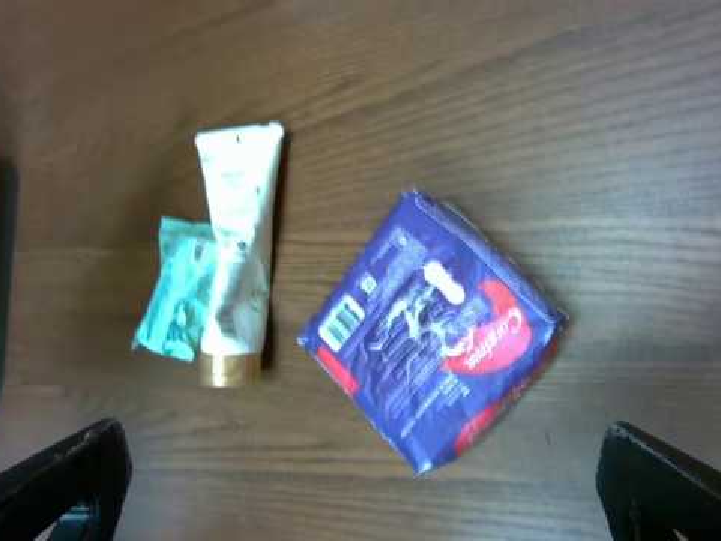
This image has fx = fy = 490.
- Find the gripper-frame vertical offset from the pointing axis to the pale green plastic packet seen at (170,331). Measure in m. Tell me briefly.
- Move 0.147 metres down.
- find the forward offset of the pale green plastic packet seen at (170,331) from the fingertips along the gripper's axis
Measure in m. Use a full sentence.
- The pale green plastic packet seen at (170,331) is 0.277 metres ahead.
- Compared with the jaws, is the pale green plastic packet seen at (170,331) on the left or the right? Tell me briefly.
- Looks like left.
